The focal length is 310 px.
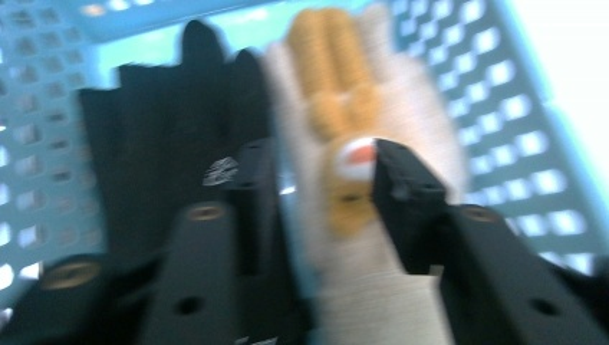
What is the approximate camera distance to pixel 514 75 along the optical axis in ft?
0.39

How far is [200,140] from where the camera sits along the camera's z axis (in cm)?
15.0

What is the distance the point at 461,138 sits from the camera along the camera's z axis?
0.503 ft

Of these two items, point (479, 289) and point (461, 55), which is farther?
point (461, 55)

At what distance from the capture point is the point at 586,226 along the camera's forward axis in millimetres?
104

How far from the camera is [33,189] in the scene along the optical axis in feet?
0.43

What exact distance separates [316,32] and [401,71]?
0.05m

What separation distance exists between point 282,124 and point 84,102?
0.331ft

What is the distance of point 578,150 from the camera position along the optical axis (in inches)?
4.05

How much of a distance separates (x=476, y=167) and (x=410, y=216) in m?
0.09

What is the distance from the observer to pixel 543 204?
11.8cm

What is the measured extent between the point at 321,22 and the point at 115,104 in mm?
117

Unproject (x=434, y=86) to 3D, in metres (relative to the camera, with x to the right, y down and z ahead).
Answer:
(0.068, -0.044, 0.161)

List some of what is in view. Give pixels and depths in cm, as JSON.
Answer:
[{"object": "cream glove", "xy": [385, 101], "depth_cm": 15.1}, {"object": "black glove", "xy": [154, 135], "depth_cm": 15.1}]

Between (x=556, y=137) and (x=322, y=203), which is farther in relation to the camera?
(x=322, y=203)

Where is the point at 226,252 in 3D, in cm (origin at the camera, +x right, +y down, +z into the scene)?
(-1.6, 1.7, 6.4)

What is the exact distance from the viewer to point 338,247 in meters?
0.14

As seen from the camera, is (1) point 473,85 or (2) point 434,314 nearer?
(2) point 434,314
